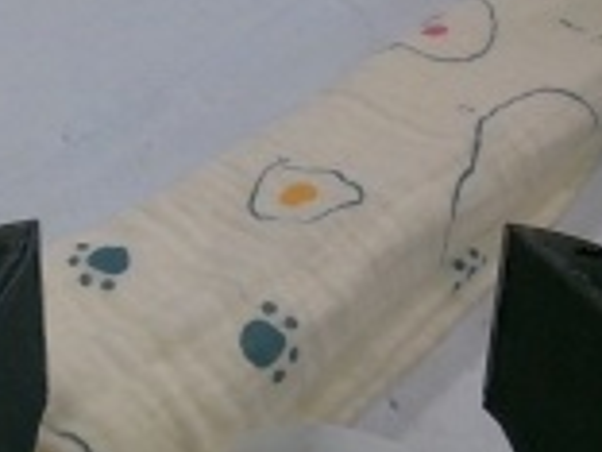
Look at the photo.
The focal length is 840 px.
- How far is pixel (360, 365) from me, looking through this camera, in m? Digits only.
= 0.210
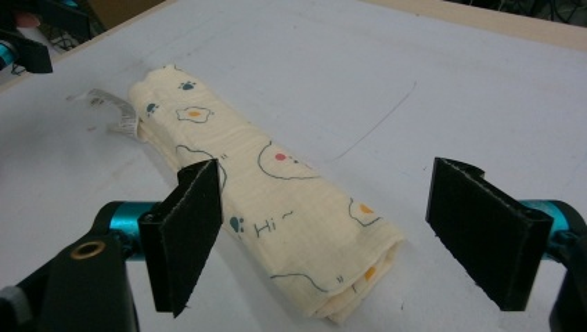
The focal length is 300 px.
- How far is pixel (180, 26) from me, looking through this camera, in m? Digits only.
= 0.458
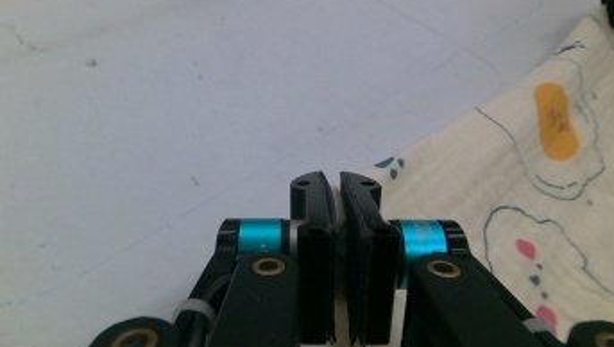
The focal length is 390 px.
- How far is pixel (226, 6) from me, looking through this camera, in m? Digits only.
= 0.262
